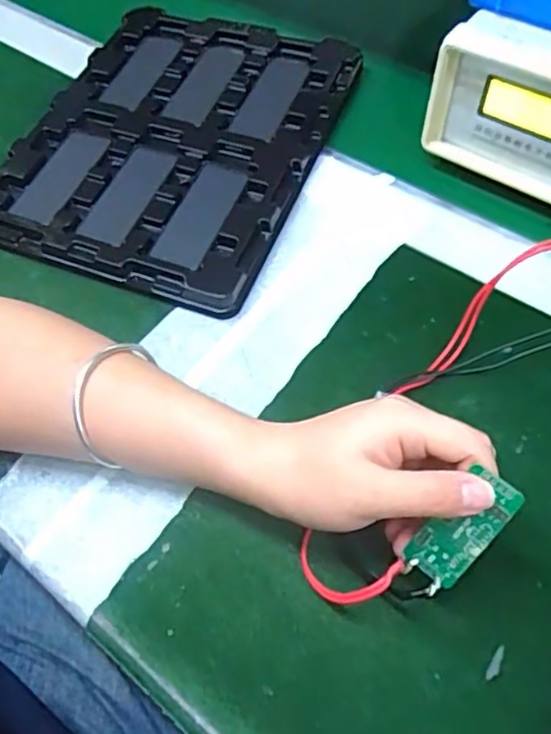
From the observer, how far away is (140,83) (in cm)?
50.4

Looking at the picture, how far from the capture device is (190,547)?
339 millimetres

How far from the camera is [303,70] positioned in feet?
1.680

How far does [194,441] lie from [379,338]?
0.489ft

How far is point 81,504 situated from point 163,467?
2.35 inches

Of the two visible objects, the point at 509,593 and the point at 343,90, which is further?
the point at 343,90

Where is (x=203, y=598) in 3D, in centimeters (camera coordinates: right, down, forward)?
(-3.6, 11.4, 32.6)

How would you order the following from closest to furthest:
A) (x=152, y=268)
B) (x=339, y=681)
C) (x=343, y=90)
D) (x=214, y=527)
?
1. (x=339, y=681)
2. (x=214, y=527)
3. (x=152, y=268)
4. (x=343, y=90)

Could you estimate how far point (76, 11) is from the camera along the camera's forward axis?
0.809m

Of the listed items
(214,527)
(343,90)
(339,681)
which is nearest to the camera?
(339,681)

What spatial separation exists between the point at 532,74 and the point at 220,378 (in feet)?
0.874

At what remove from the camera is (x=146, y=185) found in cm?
45.3

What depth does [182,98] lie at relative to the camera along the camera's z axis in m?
0.501

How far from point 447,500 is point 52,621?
38.6 centimetres

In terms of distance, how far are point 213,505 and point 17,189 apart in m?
0.274

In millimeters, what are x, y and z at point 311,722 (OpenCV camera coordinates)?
(15, 157, 302)

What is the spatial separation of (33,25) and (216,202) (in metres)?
0.318

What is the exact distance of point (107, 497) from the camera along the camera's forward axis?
1.153 feet

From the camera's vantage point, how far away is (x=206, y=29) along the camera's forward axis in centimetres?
53.8

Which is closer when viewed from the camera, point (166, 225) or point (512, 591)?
point (512, 591)

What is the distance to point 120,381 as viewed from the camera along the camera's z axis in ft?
1.063

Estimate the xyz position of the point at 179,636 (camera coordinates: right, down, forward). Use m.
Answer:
(-0.047, 0.129, 0.318)

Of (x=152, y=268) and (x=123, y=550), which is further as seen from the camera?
(x=152, y=268)
